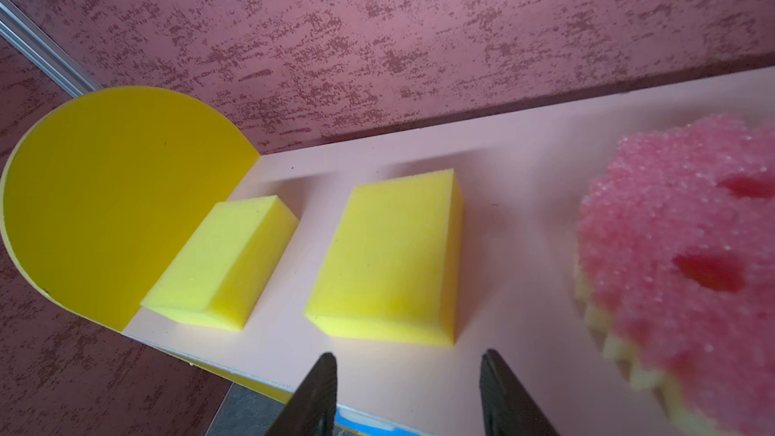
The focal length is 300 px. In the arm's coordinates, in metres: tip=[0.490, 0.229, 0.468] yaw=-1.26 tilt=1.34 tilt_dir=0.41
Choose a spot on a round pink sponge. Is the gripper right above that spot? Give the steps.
Round pink sponge: pixel (711, 263)
Going straight down, the gripper lands at: (443, 412)
Offset right in the image ≈ 0.098 m
Offset up in the image ≈ 0.018 m
Image right, in the arm's axes = (cos(yaw), sin(yaw)) = (cos(-1.26), sin(-1.26)) = (0.306, -0.952)
Image up, in the arm's axes = (-sin(yaw), cos(yaw)) = (0.952, 0.306)
Move = offset right · image right + offset up · image up = 0.098 · (0.306, -0.952) + 0.018 · (0.952, 0.306) = (0.047, -0.088) m
New position = tip + move = (0.490, 0.229) + (0.047, -0.088) = (0.537, 0.141) m
Distance to move = √(0.047² + (-0.088)²) = 0.100 m
Lined up (within 0.02 m)? 0.100 ≥ 0.02, so no
